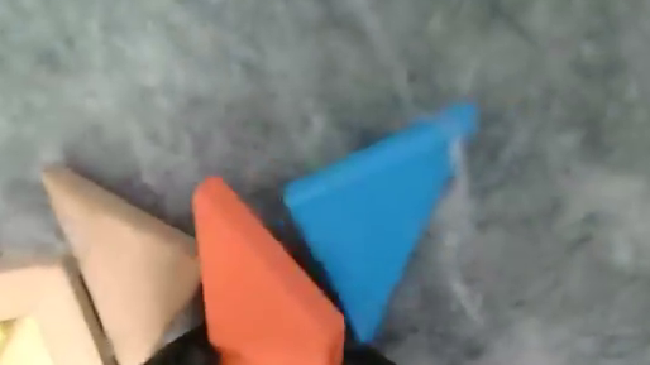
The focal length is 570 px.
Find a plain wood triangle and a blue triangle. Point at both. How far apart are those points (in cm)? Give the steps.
Plain wood triangle: pixel (125, 263), depth ≈ 10.7 cm
Blue triangle: pixel (378, 211), depth ≈ 9.9 cm
Offset across the image ≈ 4.7 cm
Depth offset = 10.7 - 9.9 = 0.8 cm
Straight-line distance = sqrt(offset across the image^2 + depth offset^2) = sqrt(4.7^2 + 0.8^2) = 4.8 cm
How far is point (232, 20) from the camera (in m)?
0.094
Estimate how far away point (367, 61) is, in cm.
9.5
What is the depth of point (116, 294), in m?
0.110
